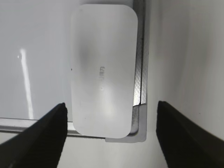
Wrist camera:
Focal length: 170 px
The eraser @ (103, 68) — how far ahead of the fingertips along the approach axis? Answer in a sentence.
The remaining forward travel before the fingers are even with the eraser @ (103, 68) is 55 millimetres.
